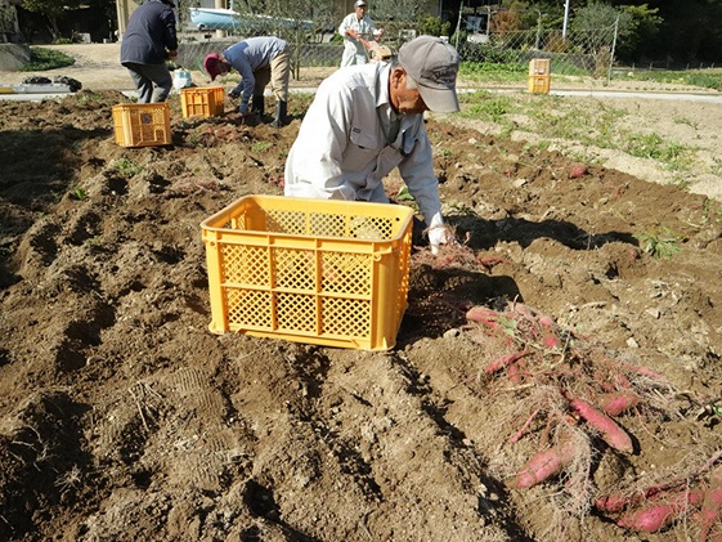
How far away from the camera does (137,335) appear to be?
3329 millimetres

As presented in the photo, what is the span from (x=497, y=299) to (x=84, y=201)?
3820 millimetres

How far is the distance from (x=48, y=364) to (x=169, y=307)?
79cm

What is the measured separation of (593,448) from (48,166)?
6.39 m

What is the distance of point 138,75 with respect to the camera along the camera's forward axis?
854 cm

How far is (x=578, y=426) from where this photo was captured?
8.73ft

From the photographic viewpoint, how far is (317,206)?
135 inches

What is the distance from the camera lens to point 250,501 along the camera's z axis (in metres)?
2.29

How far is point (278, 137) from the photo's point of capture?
8790 millimetres

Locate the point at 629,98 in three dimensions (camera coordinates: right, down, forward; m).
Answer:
(5.58, -3.58, 13.43)

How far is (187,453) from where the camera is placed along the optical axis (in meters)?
2.53

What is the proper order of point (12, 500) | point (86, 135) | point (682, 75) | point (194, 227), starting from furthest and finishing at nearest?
1. point (682, 75)
2. point (86, 135)
3. point (194, 227)
4. point (12, 500)

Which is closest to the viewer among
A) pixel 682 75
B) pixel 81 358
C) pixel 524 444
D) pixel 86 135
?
pixel 524 444

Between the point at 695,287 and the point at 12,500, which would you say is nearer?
the point at 12,500

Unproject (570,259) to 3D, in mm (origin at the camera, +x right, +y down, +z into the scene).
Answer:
(1466, -81, 4522)

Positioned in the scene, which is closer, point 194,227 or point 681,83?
point 194,227

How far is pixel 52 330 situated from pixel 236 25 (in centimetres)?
1942

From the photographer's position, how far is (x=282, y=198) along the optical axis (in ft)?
11.4

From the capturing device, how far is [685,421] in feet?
9.10

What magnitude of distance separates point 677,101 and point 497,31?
12.9 metres

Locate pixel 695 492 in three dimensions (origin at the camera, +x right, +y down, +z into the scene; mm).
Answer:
(1240, 820, 2397)

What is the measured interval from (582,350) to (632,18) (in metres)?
31.7

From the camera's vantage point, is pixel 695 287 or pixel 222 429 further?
pixel 695 287
